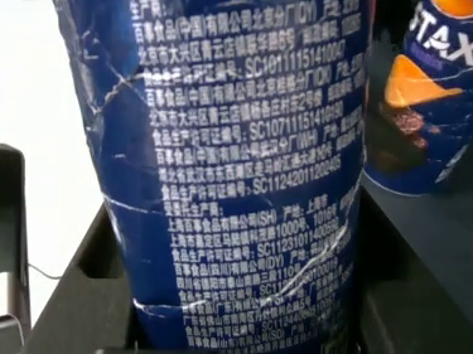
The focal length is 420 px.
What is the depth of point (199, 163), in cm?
6.2
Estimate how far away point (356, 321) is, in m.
0.085
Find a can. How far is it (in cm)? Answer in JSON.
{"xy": [217, 29], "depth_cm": 5.4}
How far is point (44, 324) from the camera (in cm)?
7.7
